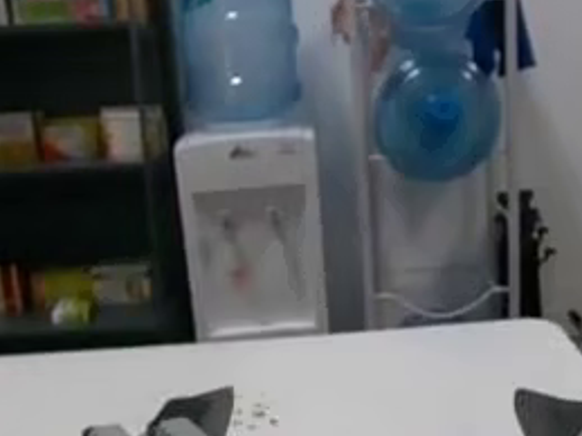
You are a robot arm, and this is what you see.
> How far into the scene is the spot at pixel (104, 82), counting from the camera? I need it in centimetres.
194.0 cm.
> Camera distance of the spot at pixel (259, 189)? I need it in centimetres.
158.8 cm.
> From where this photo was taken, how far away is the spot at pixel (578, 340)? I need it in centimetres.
195.4 cm.
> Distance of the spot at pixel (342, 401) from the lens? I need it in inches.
23.6 in.
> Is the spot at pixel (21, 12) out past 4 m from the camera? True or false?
False.
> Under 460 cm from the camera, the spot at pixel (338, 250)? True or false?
True.
